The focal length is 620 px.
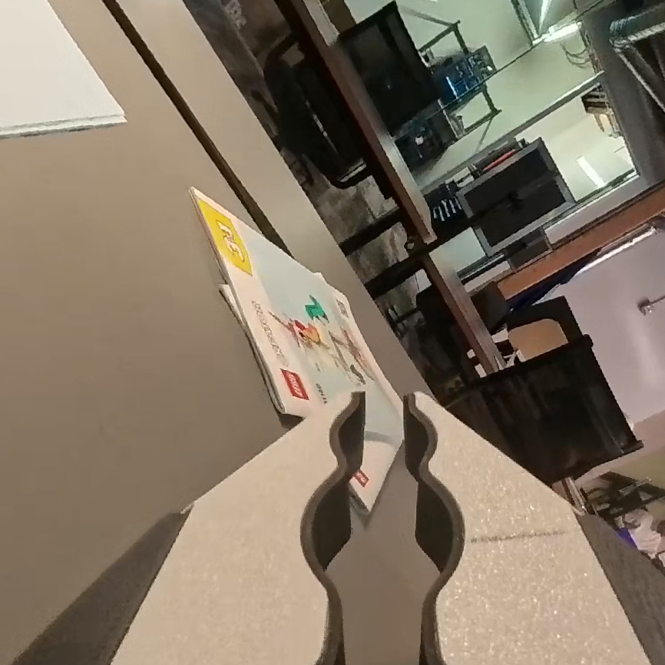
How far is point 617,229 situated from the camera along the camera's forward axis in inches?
192.71

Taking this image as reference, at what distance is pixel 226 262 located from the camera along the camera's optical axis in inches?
12.38

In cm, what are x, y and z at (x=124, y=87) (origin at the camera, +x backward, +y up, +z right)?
(-32.8, 10.8, -9.3)

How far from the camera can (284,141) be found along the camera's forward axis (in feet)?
9.512

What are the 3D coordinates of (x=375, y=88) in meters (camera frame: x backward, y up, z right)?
(-3.122, 1.067, 0.233)

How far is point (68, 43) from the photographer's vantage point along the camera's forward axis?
0.297 meters

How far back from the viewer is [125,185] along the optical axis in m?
0.271

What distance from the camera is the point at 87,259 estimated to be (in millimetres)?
217

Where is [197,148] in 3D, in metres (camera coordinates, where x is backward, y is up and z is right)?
(-0.376, 0.094, -0.070)

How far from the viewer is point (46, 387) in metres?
0.166

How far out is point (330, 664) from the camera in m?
0.066

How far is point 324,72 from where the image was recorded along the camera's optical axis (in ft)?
9.182
